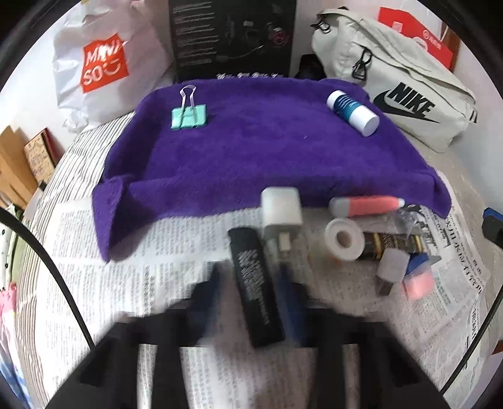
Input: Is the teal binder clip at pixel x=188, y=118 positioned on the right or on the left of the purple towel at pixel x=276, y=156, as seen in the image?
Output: Left
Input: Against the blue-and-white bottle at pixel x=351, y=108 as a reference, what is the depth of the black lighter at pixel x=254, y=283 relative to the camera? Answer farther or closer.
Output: Closer
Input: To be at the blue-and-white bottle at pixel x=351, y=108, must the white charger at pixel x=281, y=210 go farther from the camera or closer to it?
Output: Farther
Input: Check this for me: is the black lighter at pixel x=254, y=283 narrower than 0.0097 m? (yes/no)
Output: No
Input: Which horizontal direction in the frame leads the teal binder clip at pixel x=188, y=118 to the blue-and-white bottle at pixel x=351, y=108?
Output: Right
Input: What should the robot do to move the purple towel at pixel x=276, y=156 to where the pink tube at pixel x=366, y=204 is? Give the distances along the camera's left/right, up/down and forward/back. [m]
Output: Right 0.070 m, down 0.048 m, back 0.039 m
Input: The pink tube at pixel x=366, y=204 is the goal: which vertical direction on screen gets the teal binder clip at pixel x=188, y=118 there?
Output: Down
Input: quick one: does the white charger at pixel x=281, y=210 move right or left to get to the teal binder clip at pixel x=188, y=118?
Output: Left
